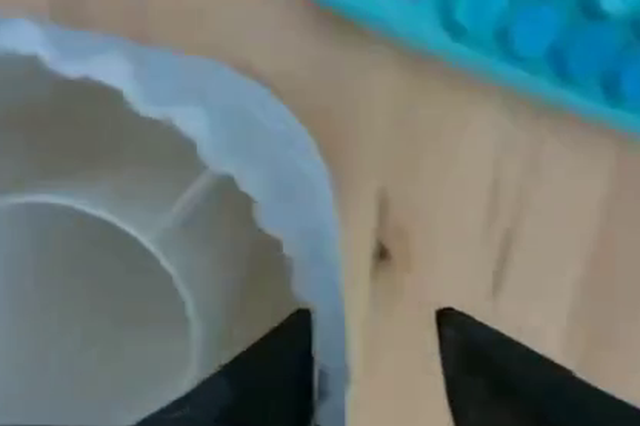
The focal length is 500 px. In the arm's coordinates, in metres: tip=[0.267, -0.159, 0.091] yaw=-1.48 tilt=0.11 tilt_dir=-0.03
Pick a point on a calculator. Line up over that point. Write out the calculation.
Calculator: at (622, 36)
Where the gripper would land: (346, 225)
Gap right in the image ~ 0.096 m
Gap up in the image ~ 0.072 m
Image right, in the arm's axes = (cos(yaw), sin(yaw)) = (cos(-1.48), sin(-1.48)) = (0.091, -0.996)
Image up, in the arm's axes = (-sin(yaw), cos(yaw)) = (0.996, 0.091)
Move = gap right * image right + gap up * image up = 0.096 * (0.091, -0.996) + 0.072 * (0.996, 0.091) = (0.080, -0.089) m
Target = tip + move = (0.267, -0.159) + (0.080, -0.089) = (0.347, -0.248) m
Length of the move = sqrt(0.080**2 + (-0.089)**2) = 0.120 m
Lined up before the move (within 0.02 m)? 0.120 >= 0.02, so no
